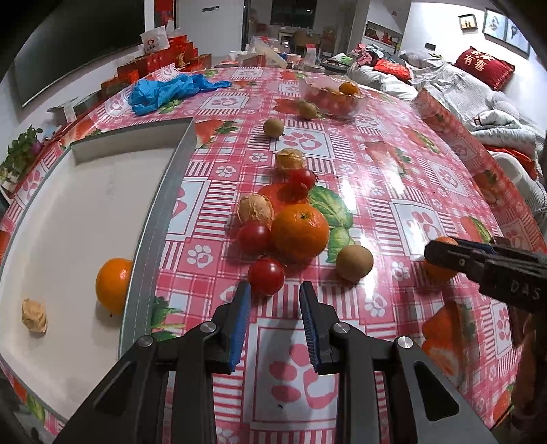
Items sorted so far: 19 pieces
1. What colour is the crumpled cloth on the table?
The crumpled cloth is blue.
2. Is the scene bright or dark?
Bright
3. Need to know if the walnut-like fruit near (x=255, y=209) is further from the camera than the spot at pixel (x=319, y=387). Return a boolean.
True
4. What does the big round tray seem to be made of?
Plastic, by the look of it
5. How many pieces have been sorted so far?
So far, 19 pieces have been sorted.
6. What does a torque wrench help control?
How tightly a bolt is turned
